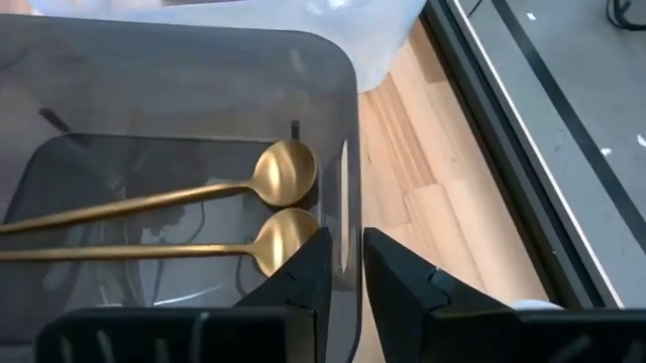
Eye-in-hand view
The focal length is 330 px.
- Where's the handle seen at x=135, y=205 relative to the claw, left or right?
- Left.
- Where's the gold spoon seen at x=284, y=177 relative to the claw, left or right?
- Left.
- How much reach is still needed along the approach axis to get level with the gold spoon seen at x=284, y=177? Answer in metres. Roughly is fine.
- 0.07 meters.
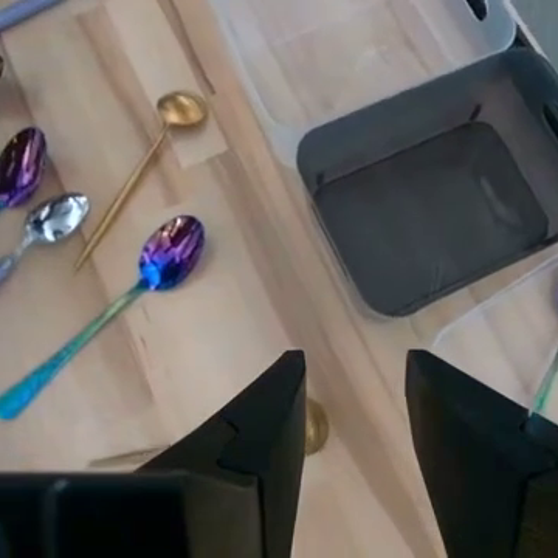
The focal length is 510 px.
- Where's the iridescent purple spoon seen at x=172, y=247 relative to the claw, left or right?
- Left.
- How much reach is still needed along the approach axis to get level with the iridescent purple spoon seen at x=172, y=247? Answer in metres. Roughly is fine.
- 0.26 meters.
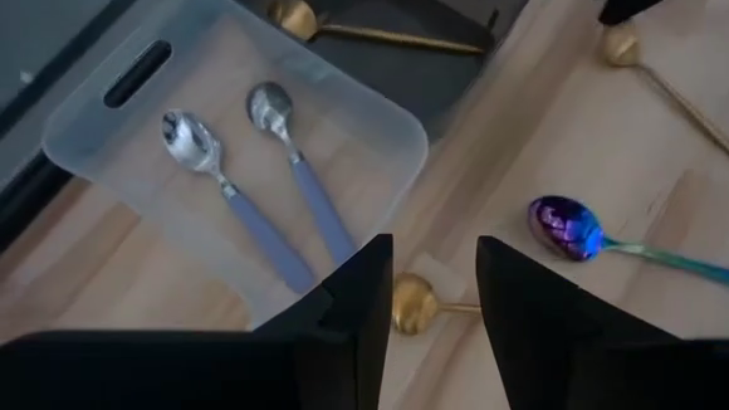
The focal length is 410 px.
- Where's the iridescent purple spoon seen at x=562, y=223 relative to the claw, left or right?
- Right.
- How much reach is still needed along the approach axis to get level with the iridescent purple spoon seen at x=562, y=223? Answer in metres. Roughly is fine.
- 0.15 meters.
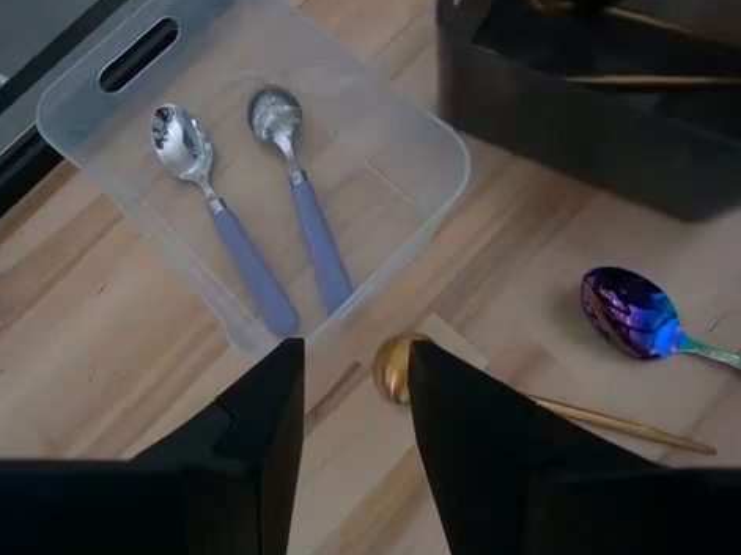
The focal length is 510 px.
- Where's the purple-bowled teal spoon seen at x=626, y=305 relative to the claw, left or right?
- Right.
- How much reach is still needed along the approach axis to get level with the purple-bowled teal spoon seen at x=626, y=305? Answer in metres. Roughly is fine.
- 0.14 meters.
